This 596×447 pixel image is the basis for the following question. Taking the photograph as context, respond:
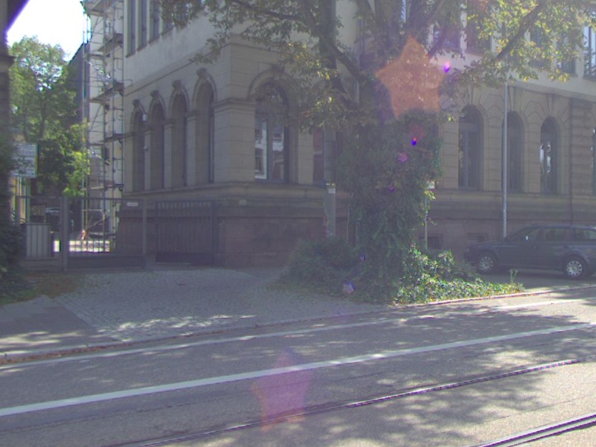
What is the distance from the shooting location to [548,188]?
25548 millimetres

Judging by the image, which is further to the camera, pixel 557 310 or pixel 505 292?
pixel 505 292

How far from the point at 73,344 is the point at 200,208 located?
11469 millimetres

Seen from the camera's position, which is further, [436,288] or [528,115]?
[528,115]

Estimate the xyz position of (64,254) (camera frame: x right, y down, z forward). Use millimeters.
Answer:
(-5800, 738, 17596)

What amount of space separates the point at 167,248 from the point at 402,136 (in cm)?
922

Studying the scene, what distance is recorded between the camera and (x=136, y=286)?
46.1 ft

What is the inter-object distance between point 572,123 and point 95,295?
2048 centimetres

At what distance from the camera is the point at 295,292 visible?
43.1ft

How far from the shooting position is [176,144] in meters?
23.6

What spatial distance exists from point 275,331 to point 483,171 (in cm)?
1635

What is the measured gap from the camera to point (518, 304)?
37.2ft

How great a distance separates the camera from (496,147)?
24115 millimetres

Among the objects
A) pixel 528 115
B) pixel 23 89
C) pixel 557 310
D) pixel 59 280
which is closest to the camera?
pixel 557 310

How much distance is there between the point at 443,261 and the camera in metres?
14.3

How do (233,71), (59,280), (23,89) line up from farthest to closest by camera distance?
(23,89)
(233,71)
(59,280)

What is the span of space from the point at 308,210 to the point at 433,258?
702 centimetres

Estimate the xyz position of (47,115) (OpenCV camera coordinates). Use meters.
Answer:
(-22.06, -9.32, 62.47)

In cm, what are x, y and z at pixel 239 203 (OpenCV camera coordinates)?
(-161, -55, 1933)

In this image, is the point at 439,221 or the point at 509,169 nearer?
the point at 439,221

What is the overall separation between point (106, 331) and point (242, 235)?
32.0 feet

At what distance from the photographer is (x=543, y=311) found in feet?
33.5

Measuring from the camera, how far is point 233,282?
1492 cm
